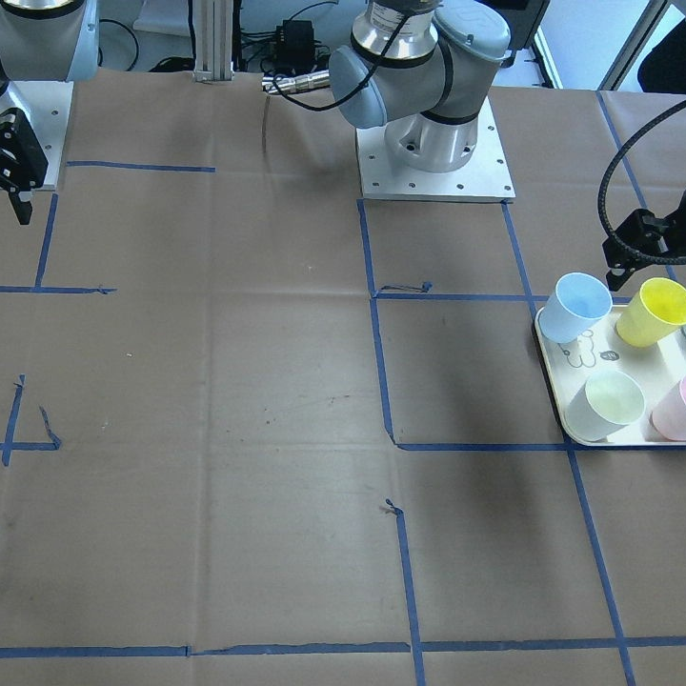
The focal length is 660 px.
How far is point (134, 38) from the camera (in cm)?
228.8
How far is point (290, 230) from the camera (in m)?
1.040
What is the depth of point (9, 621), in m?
0.739
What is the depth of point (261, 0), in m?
2.371
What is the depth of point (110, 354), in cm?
91.1
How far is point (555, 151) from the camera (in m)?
1.155
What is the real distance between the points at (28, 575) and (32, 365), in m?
0.279
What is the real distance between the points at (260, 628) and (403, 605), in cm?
16.8
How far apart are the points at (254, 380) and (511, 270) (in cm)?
44.5
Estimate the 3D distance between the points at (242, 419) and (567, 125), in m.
0.821
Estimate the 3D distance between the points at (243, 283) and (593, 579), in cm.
59.5
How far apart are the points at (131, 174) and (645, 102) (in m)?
0.955
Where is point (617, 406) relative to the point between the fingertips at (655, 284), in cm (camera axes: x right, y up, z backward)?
5.2, -14.2, -17.0
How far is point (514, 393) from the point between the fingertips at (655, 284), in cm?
26.4
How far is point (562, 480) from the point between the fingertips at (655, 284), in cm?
29.0
